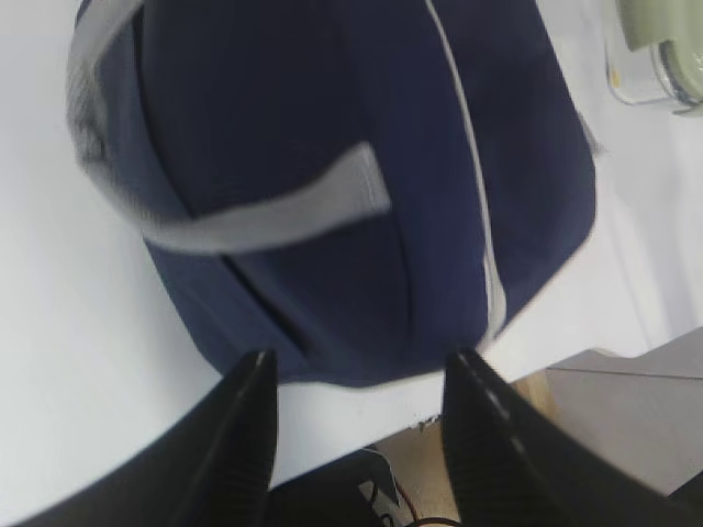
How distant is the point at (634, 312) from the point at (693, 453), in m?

0.852 meters

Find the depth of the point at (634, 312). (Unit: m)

0.492 meters

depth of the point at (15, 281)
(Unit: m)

0.291 meters

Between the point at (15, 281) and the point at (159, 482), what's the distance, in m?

0.270 meters

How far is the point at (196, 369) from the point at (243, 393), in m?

0.248 meters

